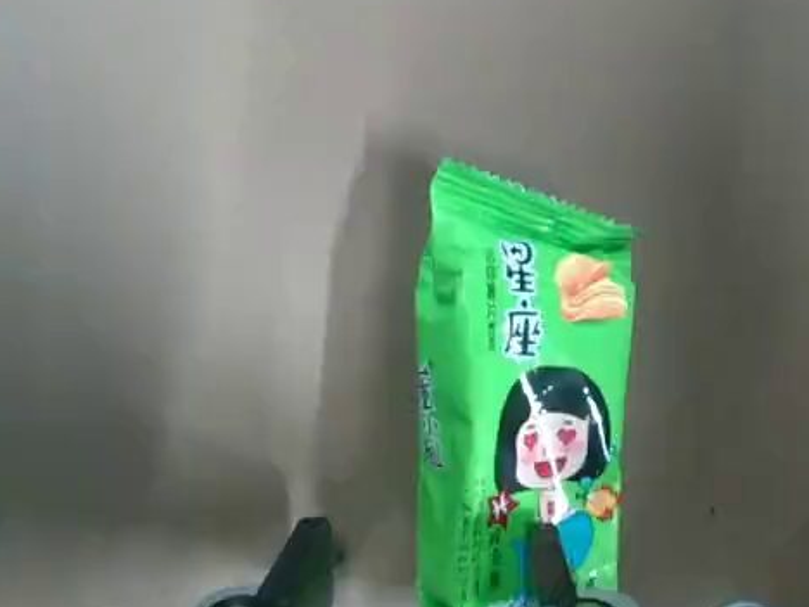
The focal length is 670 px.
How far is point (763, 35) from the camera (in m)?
0.23
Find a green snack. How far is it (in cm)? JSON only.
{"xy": [524, 293], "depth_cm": 14.1}
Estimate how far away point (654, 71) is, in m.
0.21
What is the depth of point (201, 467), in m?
0.15
